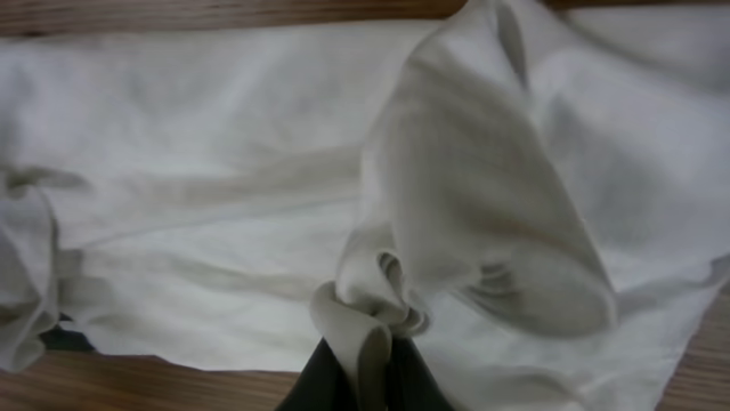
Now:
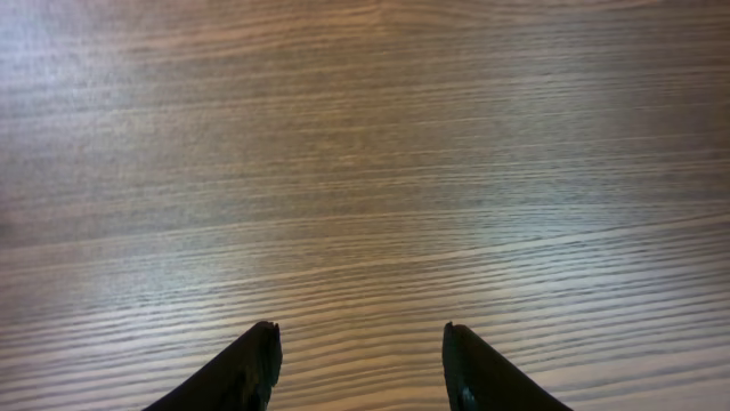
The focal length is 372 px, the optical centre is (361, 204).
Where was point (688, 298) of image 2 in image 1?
out of view
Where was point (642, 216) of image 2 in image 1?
out of view
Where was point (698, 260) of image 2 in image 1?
out of view
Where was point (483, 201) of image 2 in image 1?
out of view
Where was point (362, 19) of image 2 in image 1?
out of view
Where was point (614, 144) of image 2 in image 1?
out of view
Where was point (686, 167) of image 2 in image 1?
out of view
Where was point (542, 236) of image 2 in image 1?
out of view
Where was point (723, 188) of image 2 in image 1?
out of view
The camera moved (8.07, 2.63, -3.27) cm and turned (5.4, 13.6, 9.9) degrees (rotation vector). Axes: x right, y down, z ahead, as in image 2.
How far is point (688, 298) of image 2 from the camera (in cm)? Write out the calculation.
Same point in image 1: out of view, so can't triangulate
Depth by eye ≈ 24.5 cm
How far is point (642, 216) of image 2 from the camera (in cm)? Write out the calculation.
Same point in image 1: out of view, so can't triangulate
Depth by eye ≈ 21.9 cm
